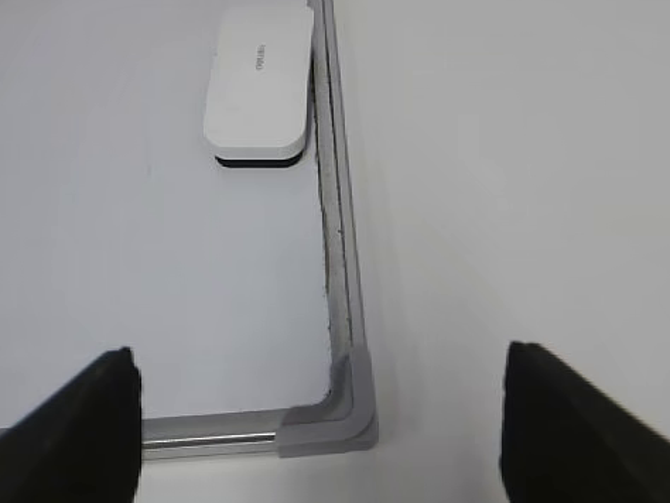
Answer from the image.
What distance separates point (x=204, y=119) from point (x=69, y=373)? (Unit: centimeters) 17.7 cm
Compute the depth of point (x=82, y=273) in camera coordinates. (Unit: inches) 15.3 in
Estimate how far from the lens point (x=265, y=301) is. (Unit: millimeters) 371 mm
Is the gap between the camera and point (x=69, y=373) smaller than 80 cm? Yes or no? Yes
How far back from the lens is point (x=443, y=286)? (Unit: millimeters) 379 mm
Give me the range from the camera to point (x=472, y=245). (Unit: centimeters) 39.4 cm
